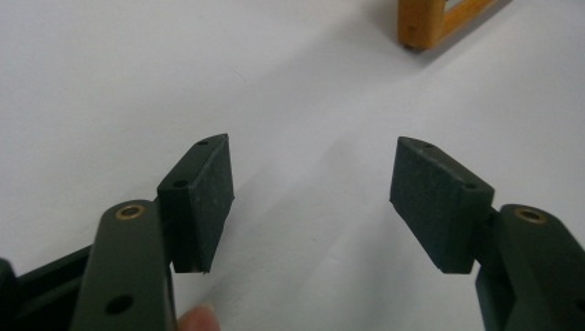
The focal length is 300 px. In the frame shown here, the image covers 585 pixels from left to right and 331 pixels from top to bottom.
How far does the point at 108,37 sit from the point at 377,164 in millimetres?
149

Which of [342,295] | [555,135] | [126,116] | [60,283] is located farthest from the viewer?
[555,135]

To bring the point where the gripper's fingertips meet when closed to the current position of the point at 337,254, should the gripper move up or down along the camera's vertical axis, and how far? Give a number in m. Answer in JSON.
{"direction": "down", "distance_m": 0.039}

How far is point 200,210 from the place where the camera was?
0.07 m

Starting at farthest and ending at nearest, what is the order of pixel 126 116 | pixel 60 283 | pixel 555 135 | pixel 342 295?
pixel 555 135 > pixel 126 116 > pixel 342 295 > pixel 60 283

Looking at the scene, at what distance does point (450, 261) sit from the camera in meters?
0.07

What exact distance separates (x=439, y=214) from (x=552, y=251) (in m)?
0.02

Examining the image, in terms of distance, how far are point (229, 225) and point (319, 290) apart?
41 millimetres

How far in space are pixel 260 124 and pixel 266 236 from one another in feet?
0.17

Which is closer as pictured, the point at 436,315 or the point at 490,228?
the point at 490,228

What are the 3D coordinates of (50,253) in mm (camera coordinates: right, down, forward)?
(-85, 31, 104)

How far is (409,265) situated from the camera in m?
0.12

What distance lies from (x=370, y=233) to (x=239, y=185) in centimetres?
5.7

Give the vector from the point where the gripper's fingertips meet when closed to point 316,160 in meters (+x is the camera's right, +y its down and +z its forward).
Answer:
(0.006, 0.002, 0.026)

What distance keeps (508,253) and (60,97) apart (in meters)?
0.17

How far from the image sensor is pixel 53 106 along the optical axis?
131mm

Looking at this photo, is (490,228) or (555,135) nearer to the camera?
(490,228)

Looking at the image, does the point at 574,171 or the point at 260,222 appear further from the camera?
the point at 574,171

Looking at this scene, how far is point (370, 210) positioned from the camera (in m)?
0.13

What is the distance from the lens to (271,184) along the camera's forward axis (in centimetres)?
12.6

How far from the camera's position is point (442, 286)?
11.4cm

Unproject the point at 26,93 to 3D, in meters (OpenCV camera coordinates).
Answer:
(-0.118, -0.032, 0.132)

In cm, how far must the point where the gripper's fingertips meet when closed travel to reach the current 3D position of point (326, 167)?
2.7

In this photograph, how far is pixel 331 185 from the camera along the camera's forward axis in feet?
0.42

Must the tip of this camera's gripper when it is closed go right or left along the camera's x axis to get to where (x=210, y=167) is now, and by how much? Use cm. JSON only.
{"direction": "left", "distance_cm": 2.7}

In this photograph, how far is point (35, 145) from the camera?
12.2 cm

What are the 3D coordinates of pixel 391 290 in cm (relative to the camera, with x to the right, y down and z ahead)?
(3.7, 4.7, 11.2)
